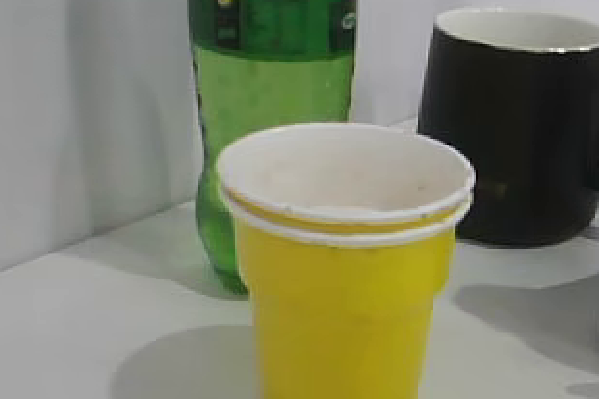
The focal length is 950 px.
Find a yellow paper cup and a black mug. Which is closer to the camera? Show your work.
Yellow paper cup: pixel (336, 178), depth ≈ 29.3 cm
Black mug: pixel (520, 81), depth ≈ 38.9 cm
Compare the depths: 29.3 < 38.9
Answer: yellow paper cup
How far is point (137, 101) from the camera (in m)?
0.40
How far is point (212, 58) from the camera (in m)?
0.32
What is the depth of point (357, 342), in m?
0.26
